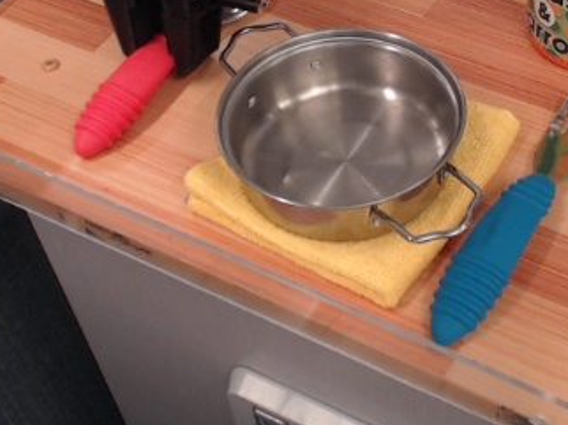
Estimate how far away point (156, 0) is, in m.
0.51
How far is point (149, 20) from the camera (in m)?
0.50
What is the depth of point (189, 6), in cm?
46.6
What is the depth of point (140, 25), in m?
0.50
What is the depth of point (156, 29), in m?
0.51
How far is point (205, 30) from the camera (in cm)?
49.5
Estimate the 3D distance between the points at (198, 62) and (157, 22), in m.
0.04
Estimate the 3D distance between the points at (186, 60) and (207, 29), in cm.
2.0
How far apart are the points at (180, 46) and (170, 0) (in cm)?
2.4
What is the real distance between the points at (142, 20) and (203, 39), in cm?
3.0
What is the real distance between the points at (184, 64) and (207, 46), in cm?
1.7
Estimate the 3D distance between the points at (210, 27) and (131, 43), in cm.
3.7
